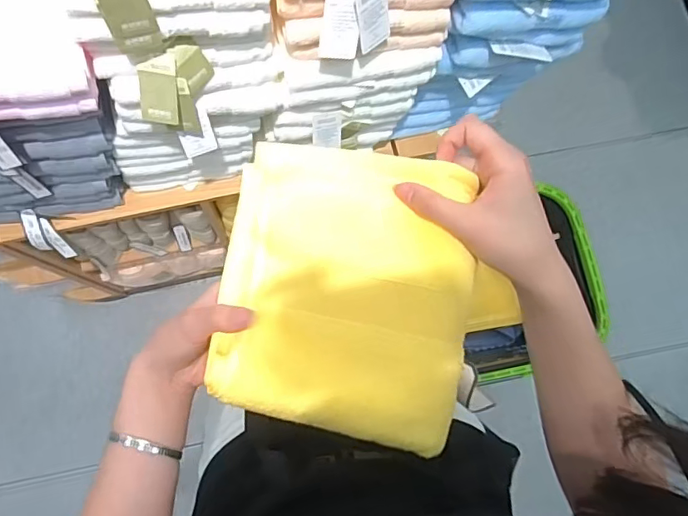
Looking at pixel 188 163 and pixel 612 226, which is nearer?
pixel 188 163

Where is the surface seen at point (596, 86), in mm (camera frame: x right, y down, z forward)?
(731, -501, 1603)

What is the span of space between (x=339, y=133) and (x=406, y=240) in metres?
0.375

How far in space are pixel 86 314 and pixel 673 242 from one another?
5.859 feet

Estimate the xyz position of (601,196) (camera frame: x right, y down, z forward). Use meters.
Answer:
(0.825, -0.197, 1.771)

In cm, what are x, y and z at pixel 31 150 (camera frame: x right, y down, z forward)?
(-36.4, -12.5, 59.0)

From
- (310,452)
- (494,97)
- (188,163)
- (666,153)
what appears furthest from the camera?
(666,153)

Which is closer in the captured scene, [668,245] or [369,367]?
[369,367]

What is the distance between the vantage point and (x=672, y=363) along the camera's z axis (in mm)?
1721

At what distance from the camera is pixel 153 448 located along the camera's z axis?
14.94 inches

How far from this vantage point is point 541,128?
1749mm

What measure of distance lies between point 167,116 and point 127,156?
15.3 centimetres

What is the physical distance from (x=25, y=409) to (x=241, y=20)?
132.9cm

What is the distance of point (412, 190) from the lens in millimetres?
366

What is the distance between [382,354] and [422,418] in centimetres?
5.3

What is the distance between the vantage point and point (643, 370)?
1.753m

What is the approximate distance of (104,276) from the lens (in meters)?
1.113

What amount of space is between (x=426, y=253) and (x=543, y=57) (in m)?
0.412

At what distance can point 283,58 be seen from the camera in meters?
0.599

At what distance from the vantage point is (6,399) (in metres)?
1.362

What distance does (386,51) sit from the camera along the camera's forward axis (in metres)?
0.610

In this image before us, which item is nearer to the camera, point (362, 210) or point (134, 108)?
point (362, 210)

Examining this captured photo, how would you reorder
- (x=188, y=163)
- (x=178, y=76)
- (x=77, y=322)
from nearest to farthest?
(x=178, y=76) → (x=188, y=163) → (x=77, y=322)
